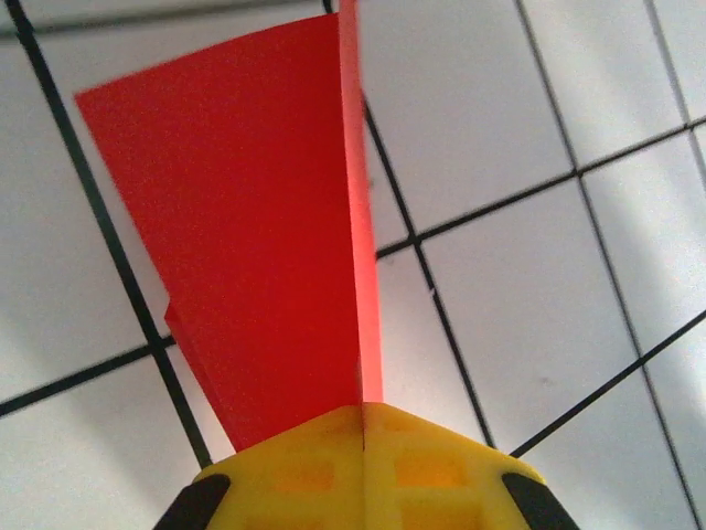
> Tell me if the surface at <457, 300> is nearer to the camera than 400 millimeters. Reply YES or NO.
YES.
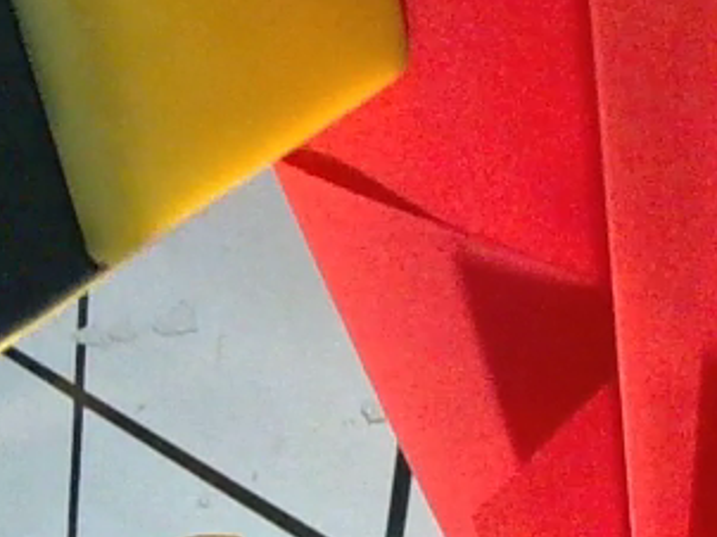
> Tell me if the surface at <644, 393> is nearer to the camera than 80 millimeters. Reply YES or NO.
NO.
